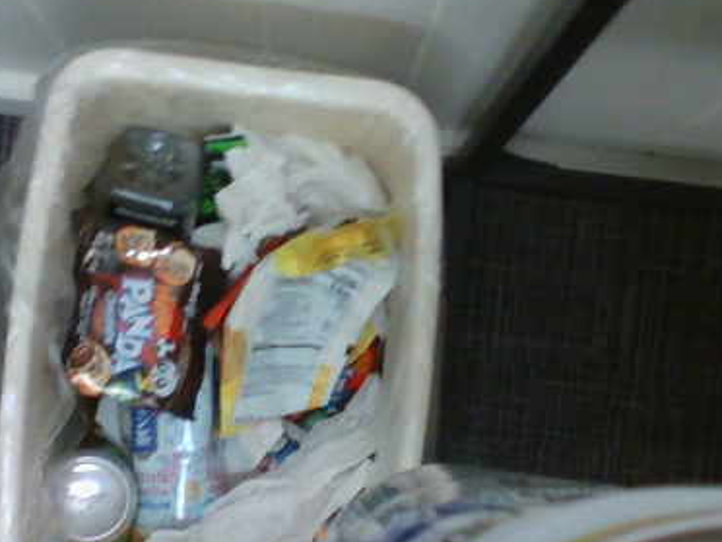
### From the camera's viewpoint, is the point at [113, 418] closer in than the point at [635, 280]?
Yes

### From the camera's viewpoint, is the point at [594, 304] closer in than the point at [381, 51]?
No

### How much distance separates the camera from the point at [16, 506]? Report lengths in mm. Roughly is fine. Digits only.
593

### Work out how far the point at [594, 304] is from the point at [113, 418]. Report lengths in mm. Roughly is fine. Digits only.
462

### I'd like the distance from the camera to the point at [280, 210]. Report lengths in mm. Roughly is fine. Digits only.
662

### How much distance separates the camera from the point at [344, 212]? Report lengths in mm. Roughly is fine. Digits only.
676

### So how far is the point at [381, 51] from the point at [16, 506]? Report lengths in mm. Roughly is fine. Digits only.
353

